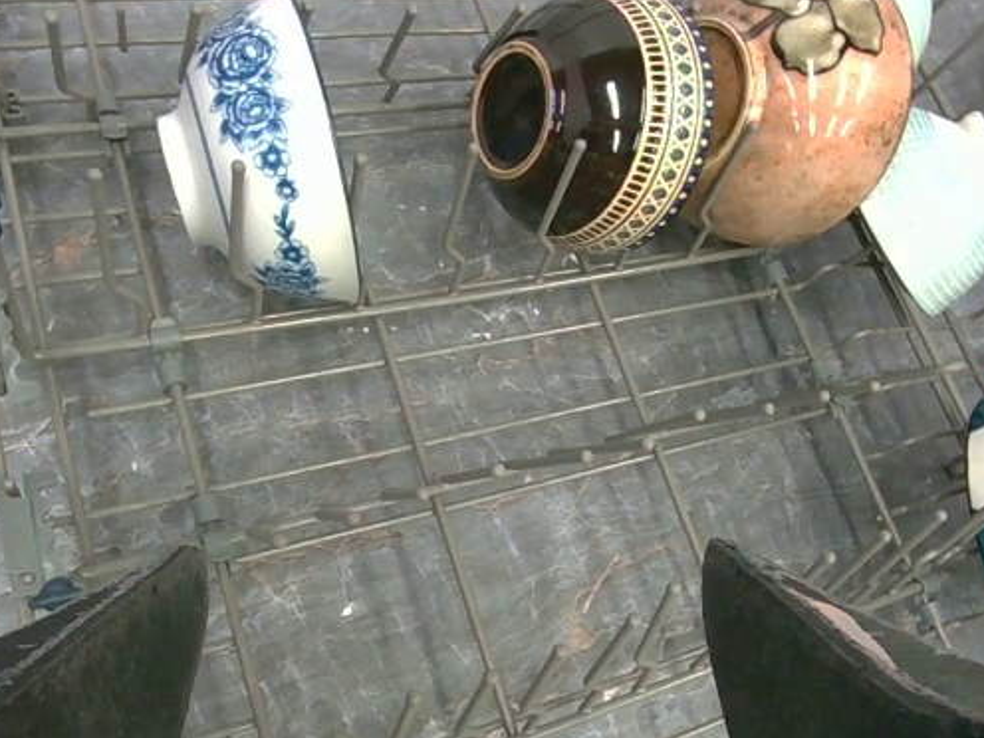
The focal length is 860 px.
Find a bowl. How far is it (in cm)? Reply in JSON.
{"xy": [252, 116], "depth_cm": 28.1}
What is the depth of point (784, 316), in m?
0.49
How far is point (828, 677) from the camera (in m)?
0.10
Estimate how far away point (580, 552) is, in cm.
40.2
